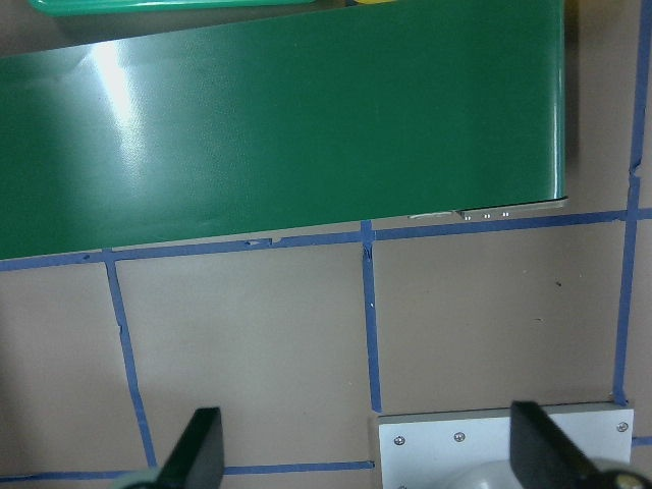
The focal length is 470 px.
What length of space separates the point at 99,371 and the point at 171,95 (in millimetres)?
301

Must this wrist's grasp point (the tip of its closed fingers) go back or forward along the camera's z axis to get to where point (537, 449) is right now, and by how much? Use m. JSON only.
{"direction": "back", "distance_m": 0.034}

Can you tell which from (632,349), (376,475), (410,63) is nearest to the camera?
(410,63)

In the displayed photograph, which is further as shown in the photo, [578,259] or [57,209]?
[578,259]

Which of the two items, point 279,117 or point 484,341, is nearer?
point 279,117

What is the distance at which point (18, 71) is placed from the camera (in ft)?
1.12

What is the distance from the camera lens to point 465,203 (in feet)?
1.16

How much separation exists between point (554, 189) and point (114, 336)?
420mm

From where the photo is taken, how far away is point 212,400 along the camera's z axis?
487 millimetres

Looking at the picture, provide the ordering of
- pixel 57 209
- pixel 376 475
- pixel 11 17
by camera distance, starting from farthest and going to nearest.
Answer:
pixel 376 475 → pixel 11 17 → pixel 57 209

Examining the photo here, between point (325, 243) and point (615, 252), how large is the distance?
26.6cm

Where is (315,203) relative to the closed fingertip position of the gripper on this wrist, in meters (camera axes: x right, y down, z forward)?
(-0.021, -0.089, 0.197)

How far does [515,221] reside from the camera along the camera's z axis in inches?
16.85

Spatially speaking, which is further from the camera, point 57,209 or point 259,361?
point 259,361

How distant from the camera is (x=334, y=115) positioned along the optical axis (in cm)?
34.2

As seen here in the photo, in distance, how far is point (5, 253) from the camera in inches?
14.77

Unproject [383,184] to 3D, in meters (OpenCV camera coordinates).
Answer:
(0.041, -0.044, 0.352)

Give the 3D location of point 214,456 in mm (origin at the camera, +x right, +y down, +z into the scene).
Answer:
(-33, 61, 136)

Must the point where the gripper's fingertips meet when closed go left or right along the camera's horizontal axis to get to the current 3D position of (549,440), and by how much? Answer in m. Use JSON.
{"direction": "right", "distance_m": 0.044}

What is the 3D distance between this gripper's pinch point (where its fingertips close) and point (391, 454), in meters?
0.36

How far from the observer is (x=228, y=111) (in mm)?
344

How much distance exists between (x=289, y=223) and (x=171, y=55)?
146mm

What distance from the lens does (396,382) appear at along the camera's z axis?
0.47 metres

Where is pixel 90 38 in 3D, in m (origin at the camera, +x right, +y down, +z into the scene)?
(-0.202, -0.175, 0.400)

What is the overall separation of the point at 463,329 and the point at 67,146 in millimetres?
375

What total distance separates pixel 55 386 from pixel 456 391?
41.2 cm

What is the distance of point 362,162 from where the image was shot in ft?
1.15
